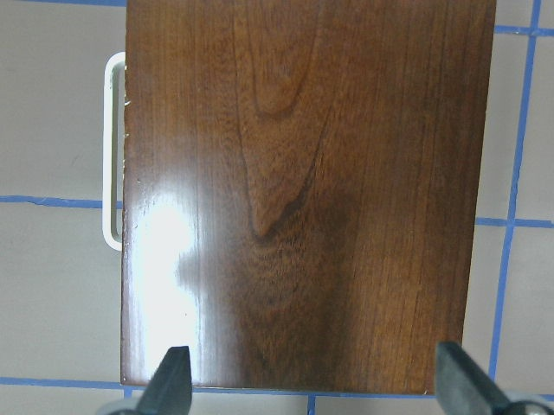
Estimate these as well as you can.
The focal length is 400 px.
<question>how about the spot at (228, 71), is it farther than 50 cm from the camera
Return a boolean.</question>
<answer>false</answer>
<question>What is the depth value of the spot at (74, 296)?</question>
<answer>50.8 cm</answer>
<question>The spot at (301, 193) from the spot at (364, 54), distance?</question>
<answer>10.7 cm</answer>
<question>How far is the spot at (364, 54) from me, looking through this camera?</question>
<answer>28.2 cm</answer>
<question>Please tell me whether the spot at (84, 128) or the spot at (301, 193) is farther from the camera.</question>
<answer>the spot at (84, 128)</answer>
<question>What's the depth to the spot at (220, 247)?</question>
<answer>29.3 cm</answer>
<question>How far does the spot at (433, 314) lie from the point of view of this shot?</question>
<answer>30.4 cm</answer>
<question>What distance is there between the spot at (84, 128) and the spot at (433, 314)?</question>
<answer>43.6 cm</answer>
